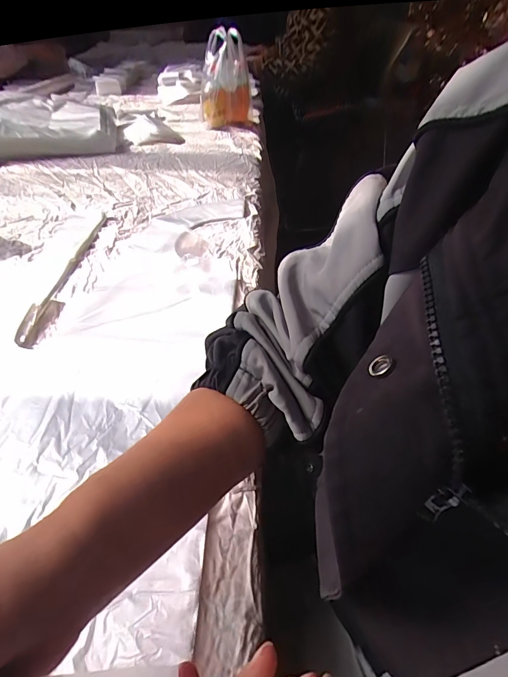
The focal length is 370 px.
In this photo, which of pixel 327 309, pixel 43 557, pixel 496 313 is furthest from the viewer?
pixel 327 309

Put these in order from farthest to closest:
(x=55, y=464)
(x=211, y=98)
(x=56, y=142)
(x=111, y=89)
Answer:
(x=111, y=89) → (x=211, y=98) → (x=56, y=142) → (x=55, y=464)

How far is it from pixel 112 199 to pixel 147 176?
0.112m

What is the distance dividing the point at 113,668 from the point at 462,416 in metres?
0.281

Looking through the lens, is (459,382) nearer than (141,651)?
Yes

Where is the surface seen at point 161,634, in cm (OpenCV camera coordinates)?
(-6.4, 20.6, 25.9)

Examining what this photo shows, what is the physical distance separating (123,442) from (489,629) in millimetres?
311

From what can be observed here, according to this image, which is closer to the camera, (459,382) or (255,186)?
(459,382)

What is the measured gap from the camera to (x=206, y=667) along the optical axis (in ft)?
0.829

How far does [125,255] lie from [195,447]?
457mm

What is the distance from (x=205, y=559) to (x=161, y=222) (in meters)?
0.549

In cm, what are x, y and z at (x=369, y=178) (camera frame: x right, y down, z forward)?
(8.4, -11.5, 26.9)

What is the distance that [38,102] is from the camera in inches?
38.43

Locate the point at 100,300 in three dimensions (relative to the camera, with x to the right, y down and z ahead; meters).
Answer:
(-0.212, -0.053, 0.512)

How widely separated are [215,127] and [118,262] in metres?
0.674

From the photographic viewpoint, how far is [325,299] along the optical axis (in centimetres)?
24.7

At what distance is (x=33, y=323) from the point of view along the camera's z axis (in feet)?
1.548

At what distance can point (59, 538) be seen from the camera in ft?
0.549

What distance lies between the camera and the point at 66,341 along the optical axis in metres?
0.461

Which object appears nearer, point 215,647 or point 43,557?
point 43,557

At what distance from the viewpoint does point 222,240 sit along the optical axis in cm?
63.3

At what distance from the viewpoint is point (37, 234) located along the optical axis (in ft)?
2.093

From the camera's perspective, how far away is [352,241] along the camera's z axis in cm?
23.6
